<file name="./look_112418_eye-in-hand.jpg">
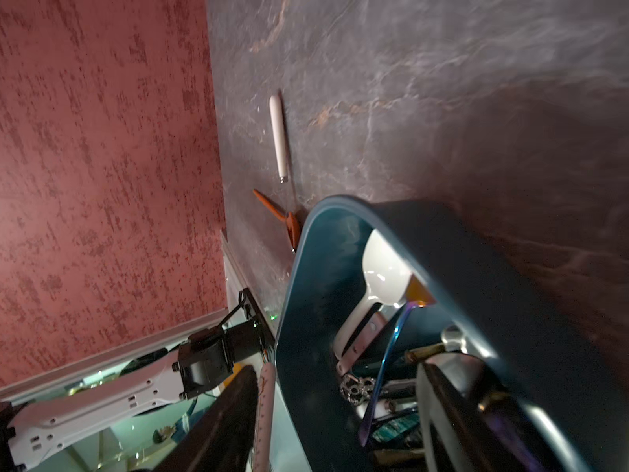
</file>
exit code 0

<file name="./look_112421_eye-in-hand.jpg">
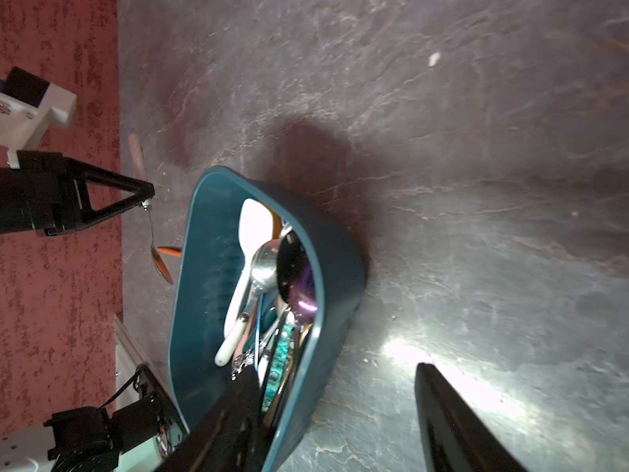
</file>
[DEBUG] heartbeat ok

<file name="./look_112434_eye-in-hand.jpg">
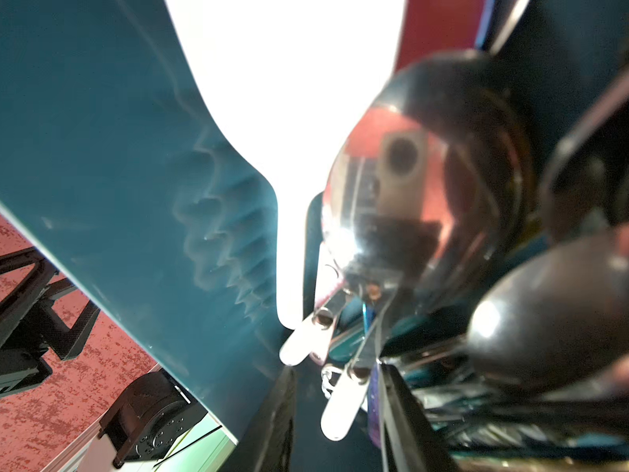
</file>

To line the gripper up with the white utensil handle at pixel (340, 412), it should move 0.0 inches to the right and 1.1 inches down.
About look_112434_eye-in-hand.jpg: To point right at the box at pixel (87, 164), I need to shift 2.1 inches to the left and 2.9 inches up.
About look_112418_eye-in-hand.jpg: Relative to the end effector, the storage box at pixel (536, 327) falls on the right.
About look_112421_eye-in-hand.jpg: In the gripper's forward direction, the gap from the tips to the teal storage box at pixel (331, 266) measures 2.6 inches.
